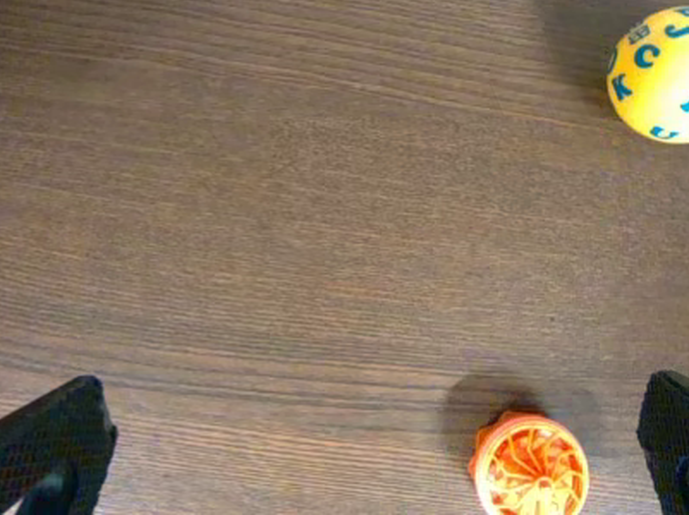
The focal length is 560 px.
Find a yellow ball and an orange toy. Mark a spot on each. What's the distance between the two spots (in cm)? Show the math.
Yellow ball: pixel (682, 79), depth ≈ 24.7 cm
Orange toy: pixel (530, 469), depth ≈ 24.7 cm
Gap across the image ≈ 18.7 cm
Depth gap = 24.7 - 24.7 = 0.0 cm
Straight-line distance = √(gap across the image² + depth gap²) = √(18.7² + 0.0²) = 18.7 cm
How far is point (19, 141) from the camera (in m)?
0.29
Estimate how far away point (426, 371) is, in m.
0.28
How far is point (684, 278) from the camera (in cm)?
29.4
